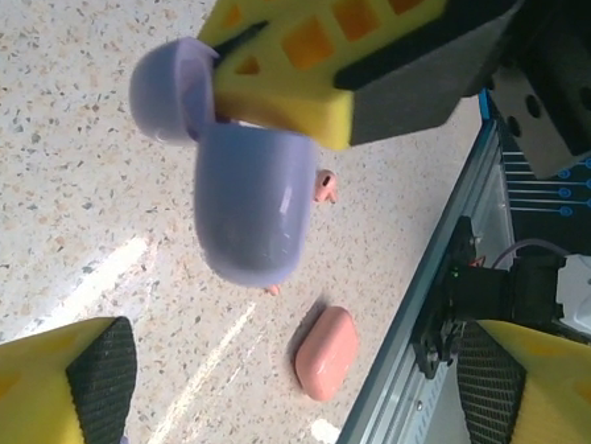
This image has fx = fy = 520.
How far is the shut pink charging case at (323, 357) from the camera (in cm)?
34.1
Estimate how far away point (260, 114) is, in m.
0.116
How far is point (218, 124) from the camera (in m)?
0.094
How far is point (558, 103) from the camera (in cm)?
12.8
